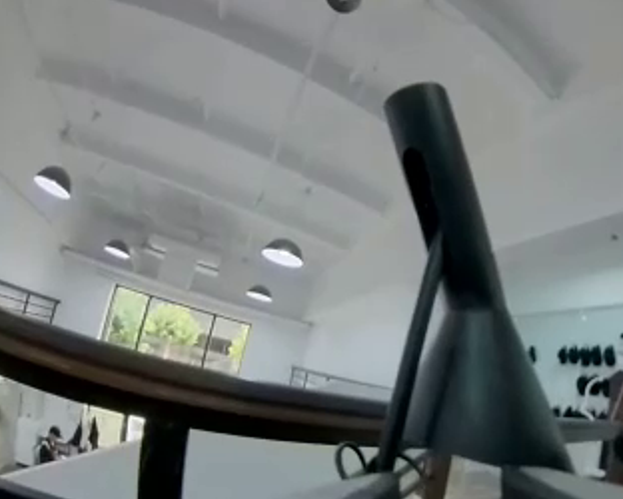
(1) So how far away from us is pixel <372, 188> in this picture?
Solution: 185.0 inches
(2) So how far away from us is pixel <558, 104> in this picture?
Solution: 81.1 inches
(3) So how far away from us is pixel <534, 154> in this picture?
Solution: 85.5 inches
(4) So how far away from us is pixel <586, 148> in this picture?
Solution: 65.4 inches
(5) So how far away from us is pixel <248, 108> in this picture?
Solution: 156.6 inches
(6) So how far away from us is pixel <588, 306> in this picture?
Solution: 102.0 inches
